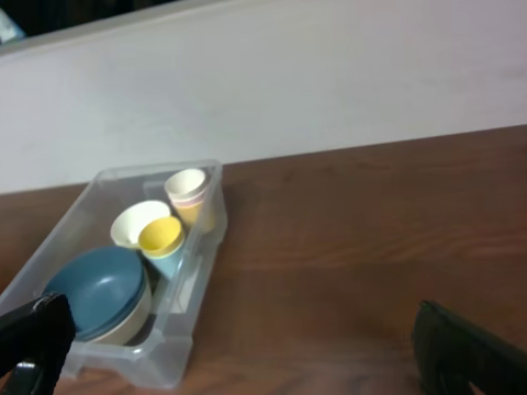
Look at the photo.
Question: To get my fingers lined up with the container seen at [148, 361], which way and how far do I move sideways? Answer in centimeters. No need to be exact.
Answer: left: 10 cm

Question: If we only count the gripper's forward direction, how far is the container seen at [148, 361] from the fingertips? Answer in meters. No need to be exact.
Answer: 0.22 m

